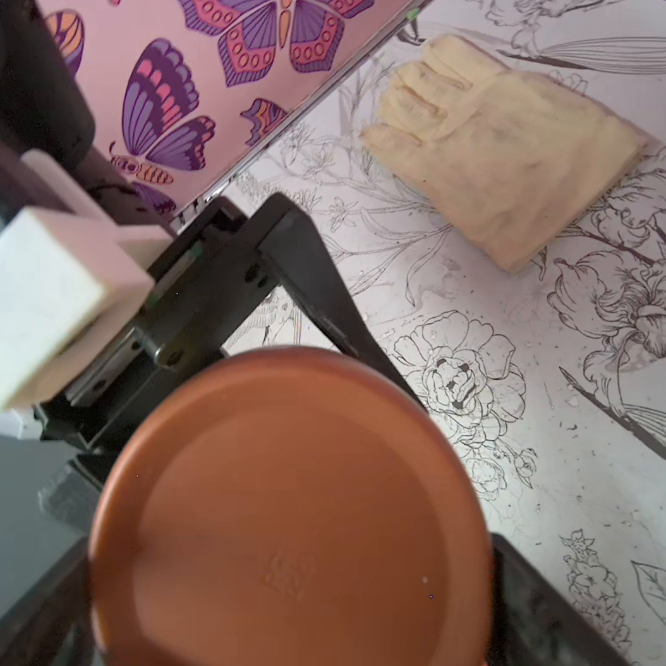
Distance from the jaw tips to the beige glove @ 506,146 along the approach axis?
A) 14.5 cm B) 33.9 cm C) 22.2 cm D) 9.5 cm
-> B
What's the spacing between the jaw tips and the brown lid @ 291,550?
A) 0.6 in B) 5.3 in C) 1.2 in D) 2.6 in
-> A
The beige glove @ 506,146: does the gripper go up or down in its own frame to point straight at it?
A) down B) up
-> B
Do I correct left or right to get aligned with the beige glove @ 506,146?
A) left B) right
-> B
